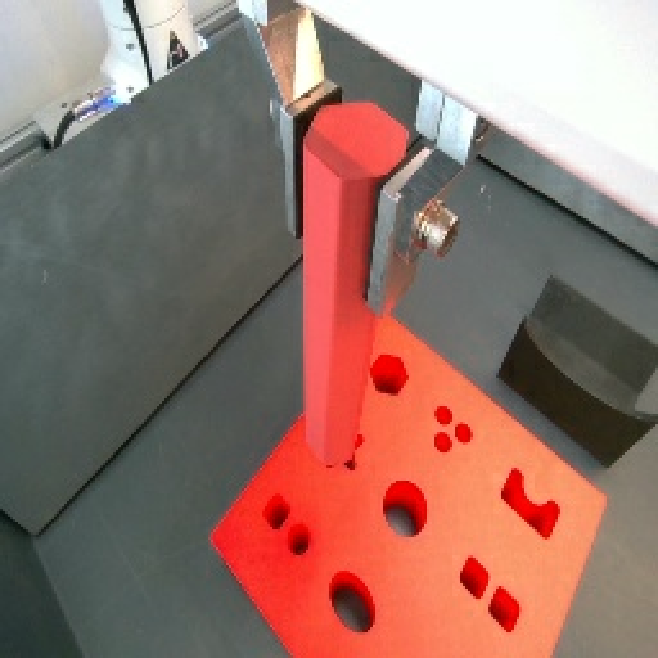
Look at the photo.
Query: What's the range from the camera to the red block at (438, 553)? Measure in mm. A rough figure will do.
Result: Depth: 307 mm.
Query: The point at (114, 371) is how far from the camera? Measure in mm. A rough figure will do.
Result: The camera is 398 mm from the point at (114, 371).
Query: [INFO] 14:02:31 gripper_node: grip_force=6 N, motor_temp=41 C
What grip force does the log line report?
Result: The log line reports a grip force of 6 N.
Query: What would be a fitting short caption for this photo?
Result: Gripper holding peg above board
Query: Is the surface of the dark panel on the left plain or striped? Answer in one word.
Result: Plain
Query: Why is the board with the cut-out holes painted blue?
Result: The board with the cut-out holes is actually red, not blue.
